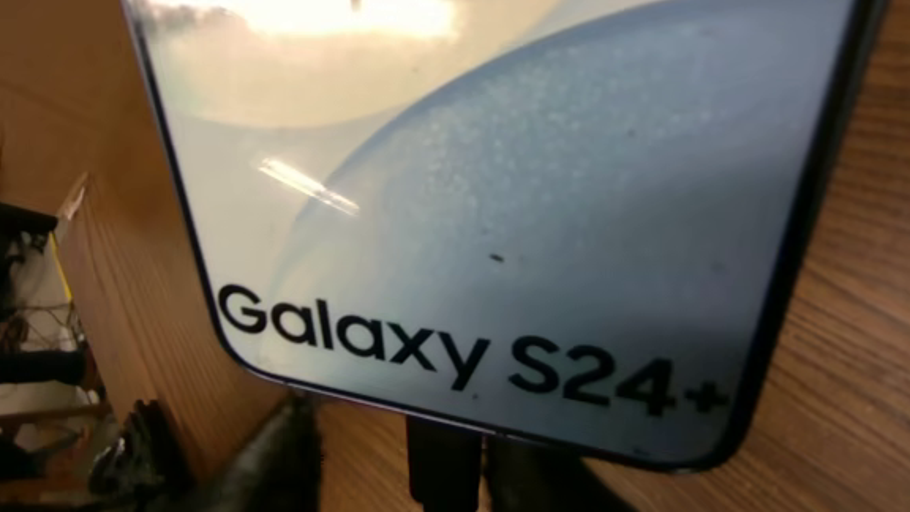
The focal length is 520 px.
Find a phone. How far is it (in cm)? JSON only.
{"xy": [501, 133], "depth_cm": 5.4}
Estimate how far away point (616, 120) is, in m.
0.050
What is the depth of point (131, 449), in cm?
43.2
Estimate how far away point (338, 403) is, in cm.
35.2
